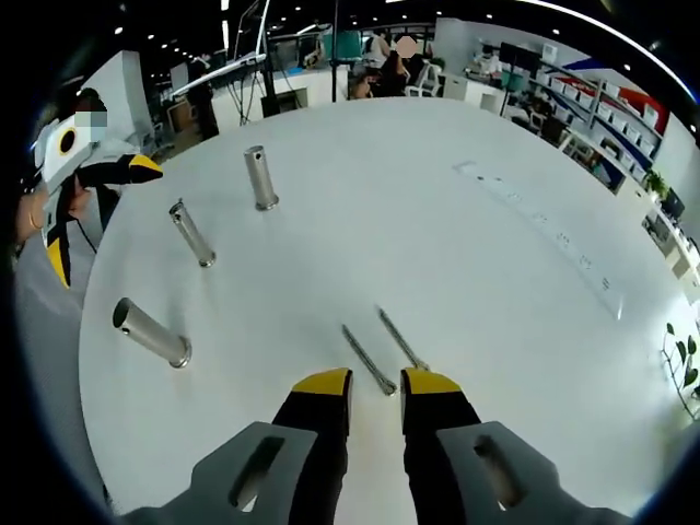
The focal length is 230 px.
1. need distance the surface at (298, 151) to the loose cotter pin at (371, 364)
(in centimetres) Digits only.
30.5
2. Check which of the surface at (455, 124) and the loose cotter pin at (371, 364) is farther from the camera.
surface at (455, 124)
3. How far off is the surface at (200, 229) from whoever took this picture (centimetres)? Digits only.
20.1
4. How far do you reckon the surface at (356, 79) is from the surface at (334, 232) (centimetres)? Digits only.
227.8
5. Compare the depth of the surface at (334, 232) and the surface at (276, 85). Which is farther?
surface at (276, 85)
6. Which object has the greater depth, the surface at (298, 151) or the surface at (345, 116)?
surface at (345, 116)
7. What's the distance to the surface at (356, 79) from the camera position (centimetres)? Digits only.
166.2
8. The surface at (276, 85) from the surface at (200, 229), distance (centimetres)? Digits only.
188.0
